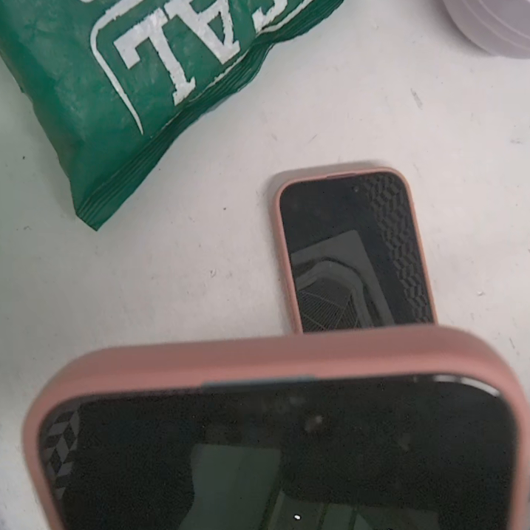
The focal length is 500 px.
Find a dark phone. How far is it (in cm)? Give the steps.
Pixel: (352, 258)
Edges: (283, 262), (419, 243)
Size in the image = √((419 - 283)² + (262 - 243)²) = 137 px
Real size ≈ 7.3 cm
Depth = focal length · real size / size in the image = 500 · 7.3 / 137 = 26.6 cm
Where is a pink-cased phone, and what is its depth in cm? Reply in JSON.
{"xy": [406, 350], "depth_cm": 6.4}
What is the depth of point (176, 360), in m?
0.068
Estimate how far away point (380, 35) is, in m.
0.282
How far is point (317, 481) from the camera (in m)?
0.070
